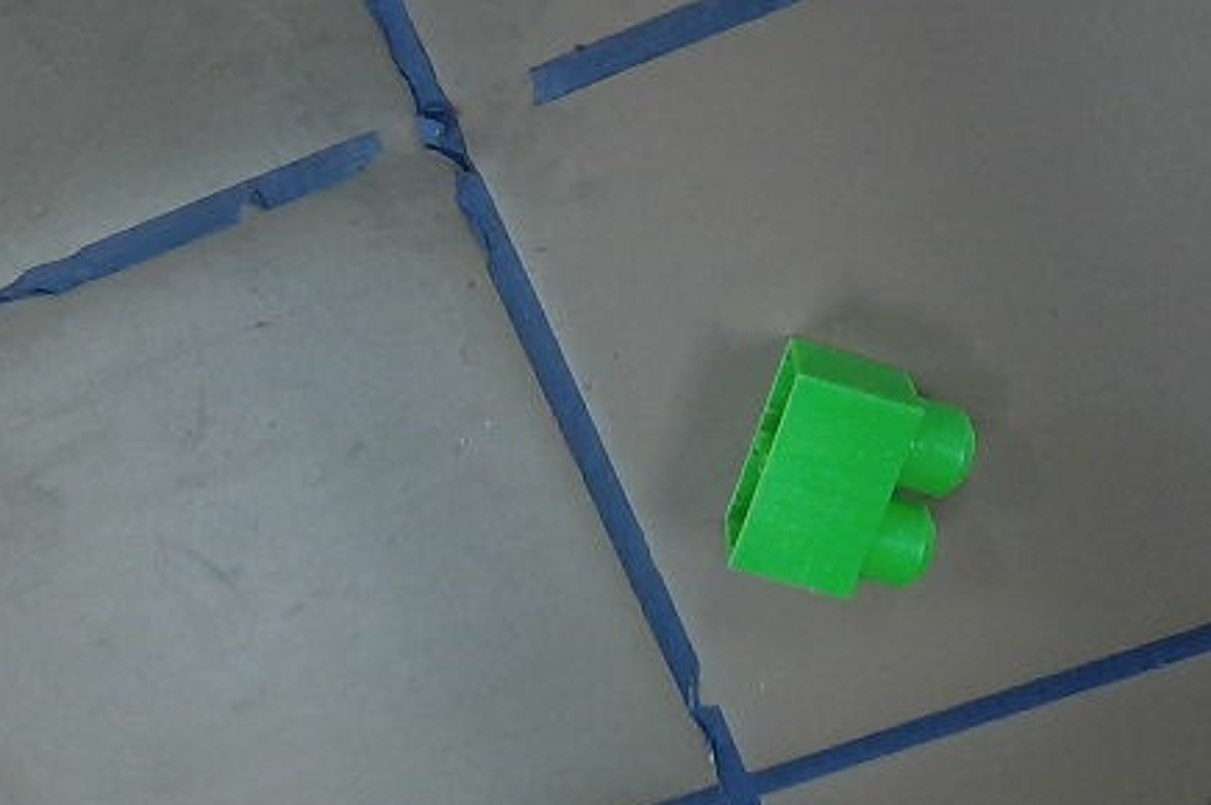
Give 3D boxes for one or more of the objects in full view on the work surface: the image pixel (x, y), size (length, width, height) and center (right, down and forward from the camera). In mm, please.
- green toy block: [840, 434]; [65, 60, 33]; [70, 18, 370] mm

